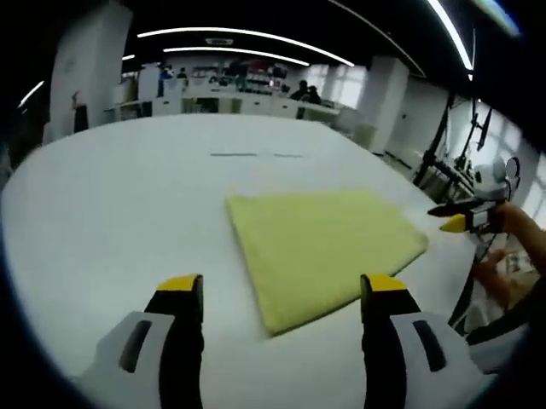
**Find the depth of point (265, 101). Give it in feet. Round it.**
7 feet or so.

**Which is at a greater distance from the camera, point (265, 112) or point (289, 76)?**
The farther one is point (289, 76).

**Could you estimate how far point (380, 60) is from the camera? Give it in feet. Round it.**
About 10 feet.

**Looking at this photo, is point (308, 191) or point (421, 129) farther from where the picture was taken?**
Point (421, 129) is further away.

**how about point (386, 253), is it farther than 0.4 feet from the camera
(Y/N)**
Y

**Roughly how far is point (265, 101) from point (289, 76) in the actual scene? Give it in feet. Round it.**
They're about 15 feet apart.

